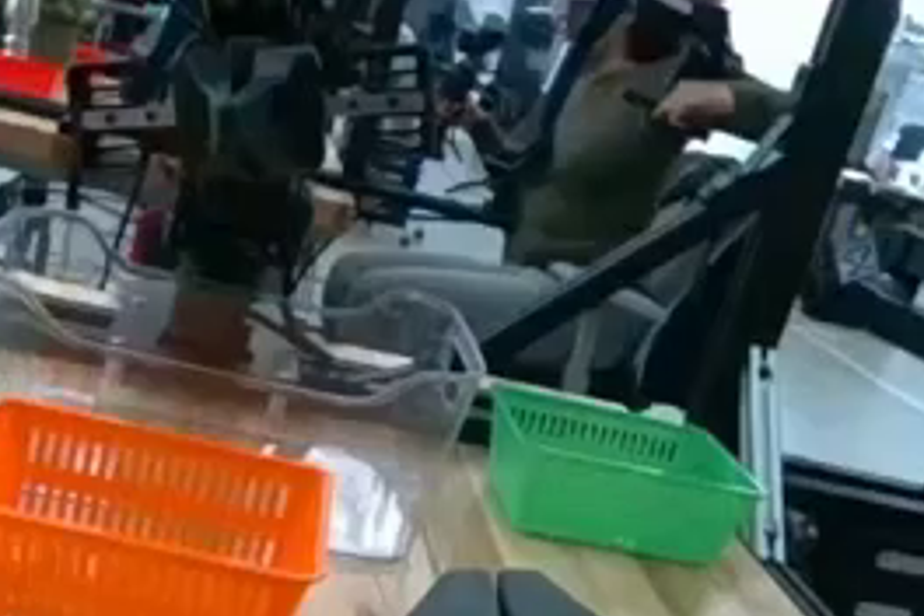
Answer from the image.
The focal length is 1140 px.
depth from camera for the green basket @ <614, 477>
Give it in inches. about 25.6 in
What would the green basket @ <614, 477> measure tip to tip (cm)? about 15.9 cm
